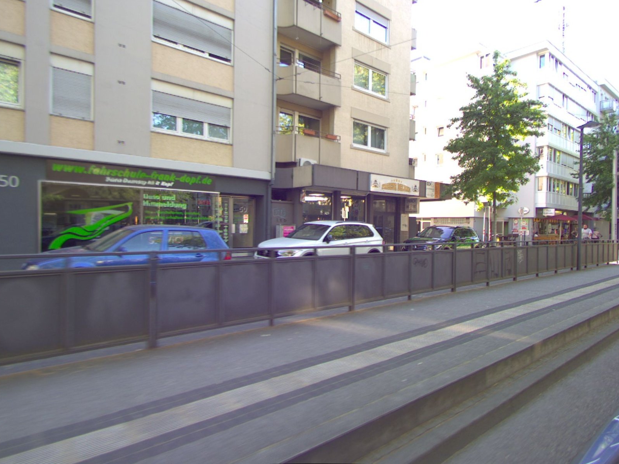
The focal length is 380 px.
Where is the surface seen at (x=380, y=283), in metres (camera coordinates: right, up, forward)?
(1.14, -0.79, 6.10)

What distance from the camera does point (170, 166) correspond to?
41.8 feet

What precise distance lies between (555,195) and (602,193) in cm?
347

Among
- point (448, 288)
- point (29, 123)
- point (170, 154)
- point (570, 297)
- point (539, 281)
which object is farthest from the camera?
point (170, 154)

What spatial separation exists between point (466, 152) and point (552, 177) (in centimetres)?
1924

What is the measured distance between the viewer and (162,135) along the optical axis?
12708 mm

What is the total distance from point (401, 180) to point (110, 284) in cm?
1536

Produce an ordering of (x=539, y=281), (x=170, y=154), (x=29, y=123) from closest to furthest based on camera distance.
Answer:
(x=539, y=281) → (x=29, y=123) → (x=170, y=154)

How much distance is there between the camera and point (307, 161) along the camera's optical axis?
51.3 feet

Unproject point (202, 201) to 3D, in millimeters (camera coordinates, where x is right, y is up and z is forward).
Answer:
(-3786, 1040, 13685)

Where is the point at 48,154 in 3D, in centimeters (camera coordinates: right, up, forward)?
(-715, 203, 1065)

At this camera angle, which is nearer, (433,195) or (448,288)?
(448,288)

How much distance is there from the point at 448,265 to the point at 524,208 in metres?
32.2

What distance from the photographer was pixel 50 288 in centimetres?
336

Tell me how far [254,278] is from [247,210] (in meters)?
11.9

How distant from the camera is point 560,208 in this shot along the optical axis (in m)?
38.1

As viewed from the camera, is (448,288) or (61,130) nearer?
(448,288)

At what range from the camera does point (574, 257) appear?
11.9m

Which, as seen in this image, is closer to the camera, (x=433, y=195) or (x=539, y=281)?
(x=539, y=281)

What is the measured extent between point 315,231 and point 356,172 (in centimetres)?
570

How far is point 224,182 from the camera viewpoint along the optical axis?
46.5 feet

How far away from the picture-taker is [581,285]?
7.97 meters

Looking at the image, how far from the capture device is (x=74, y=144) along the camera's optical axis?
11.1 meters
